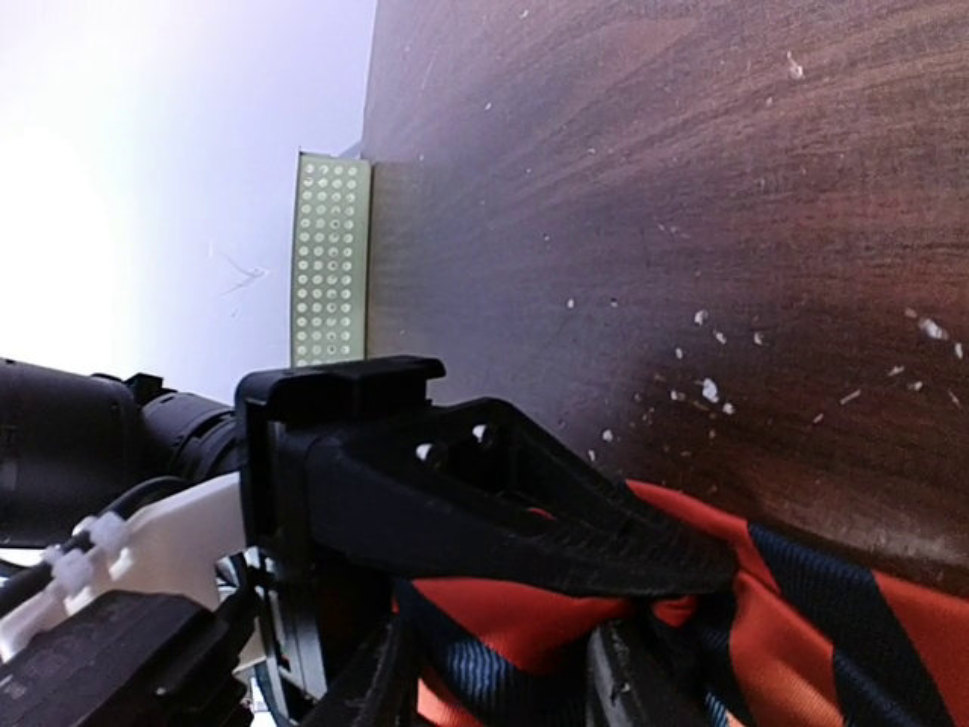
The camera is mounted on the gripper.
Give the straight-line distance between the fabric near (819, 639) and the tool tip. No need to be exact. 60 millimeters
